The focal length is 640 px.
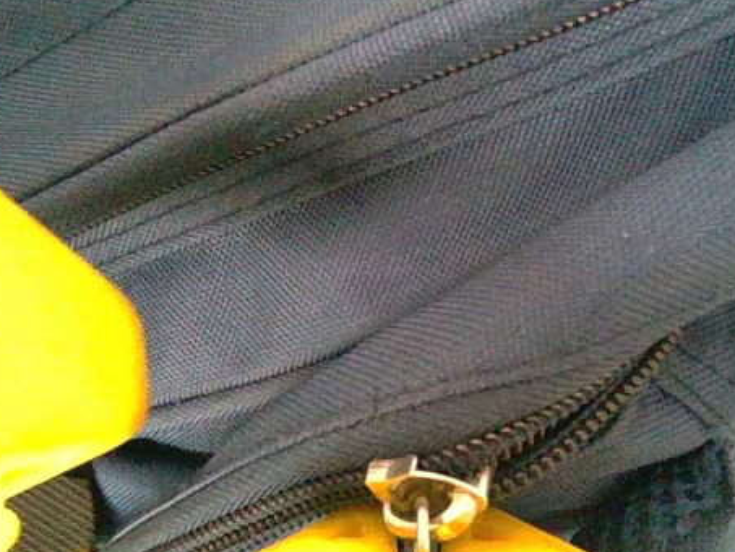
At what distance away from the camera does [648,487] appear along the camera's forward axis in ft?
0.312

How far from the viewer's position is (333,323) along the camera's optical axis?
0.091 metres

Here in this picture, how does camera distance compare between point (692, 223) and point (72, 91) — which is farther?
point (72, 91)

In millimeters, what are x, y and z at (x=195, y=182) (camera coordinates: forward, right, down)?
(95, -25, -13)

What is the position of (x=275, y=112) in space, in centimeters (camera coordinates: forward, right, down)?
(8.9, -1.2, -2.2)

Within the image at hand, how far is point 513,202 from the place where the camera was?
0.089m

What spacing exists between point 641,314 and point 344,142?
0.045 meters

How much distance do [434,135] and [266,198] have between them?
2.6cm

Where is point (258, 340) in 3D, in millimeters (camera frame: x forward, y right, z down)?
(94, -16, 9)

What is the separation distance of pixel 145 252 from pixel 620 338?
70mm

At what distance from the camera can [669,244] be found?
71 millimetres

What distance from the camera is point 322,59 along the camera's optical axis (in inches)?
3.36

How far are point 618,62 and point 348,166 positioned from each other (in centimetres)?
3.9

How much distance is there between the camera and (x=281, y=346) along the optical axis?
0.093 metres

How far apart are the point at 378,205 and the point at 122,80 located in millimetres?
42

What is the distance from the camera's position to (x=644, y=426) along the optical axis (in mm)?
89

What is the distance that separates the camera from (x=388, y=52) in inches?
3.28

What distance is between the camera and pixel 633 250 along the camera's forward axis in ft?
0.239

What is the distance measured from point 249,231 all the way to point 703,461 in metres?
0.077
